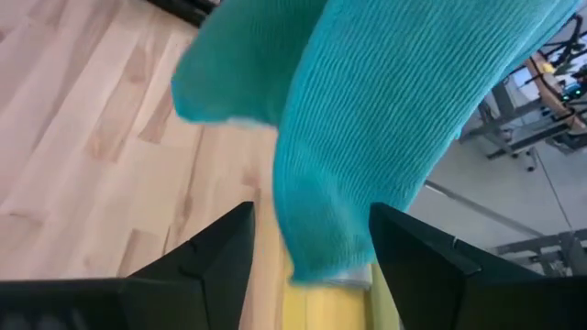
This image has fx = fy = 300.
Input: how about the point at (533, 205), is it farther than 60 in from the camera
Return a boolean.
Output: true
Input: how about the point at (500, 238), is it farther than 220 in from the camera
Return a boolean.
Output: false
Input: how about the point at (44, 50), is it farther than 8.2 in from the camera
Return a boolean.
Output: true
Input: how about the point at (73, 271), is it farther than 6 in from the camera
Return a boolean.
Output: true
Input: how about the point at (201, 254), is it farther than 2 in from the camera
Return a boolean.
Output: true
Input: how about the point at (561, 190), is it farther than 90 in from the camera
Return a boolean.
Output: true
